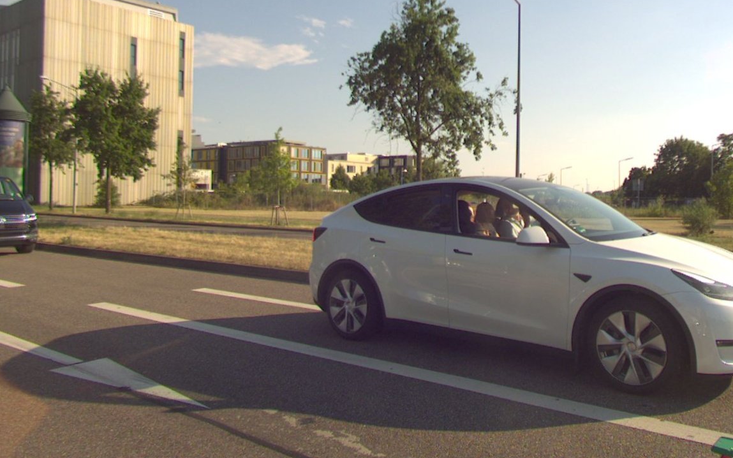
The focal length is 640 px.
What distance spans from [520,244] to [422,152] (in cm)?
2478

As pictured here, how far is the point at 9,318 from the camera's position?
8314 mm

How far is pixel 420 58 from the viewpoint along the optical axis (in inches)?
1040

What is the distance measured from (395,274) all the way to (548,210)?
161cm

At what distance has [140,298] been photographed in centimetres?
966

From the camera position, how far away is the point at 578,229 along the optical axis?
4.93 m

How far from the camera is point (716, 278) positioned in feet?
14.1

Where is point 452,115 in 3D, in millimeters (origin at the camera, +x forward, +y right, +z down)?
(28060, 3905, -4962)

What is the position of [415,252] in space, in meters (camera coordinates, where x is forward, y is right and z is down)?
(5.86, 0.46, 0.22)

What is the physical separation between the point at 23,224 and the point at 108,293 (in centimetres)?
773

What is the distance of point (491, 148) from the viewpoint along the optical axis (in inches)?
1113

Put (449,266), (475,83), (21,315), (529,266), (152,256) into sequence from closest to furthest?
1. (529,266)
2. (449,266)
3. (21,315)
4. (152,256)
5. (475,83)

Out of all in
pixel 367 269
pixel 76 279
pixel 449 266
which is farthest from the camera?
pixel 76 279

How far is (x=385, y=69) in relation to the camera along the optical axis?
27.2 metres

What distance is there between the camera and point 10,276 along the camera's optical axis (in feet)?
41.1

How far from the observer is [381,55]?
26.7 metres

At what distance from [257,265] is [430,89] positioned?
19660mm

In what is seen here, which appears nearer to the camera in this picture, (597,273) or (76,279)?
(597,273)

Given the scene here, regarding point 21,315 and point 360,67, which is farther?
point 360,67

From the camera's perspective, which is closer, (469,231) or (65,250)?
(469,231)

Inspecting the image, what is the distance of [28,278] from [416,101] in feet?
62.6

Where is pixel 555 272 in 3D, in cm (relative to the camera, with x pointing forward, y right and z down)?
(484, 148, 33)

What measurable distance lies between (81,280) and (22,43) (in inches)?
3058
